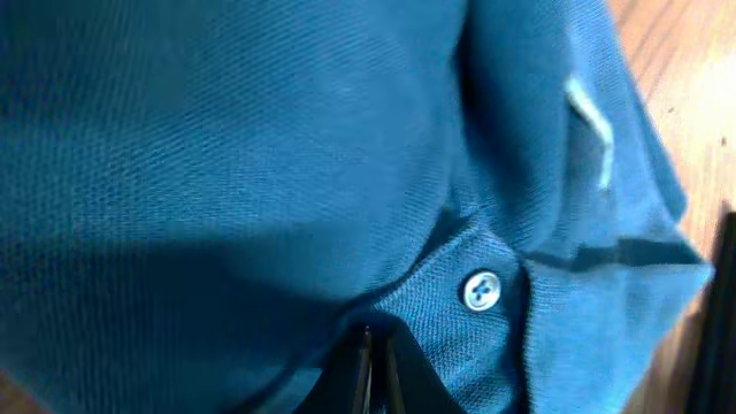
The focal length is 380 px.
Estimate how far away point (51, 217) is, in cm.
6.3
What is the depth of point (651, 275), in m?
0.145
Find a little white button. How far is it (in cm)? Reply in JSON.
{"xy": [482, 291], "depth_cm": 10.4}
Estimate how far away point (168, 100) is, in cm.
6.9
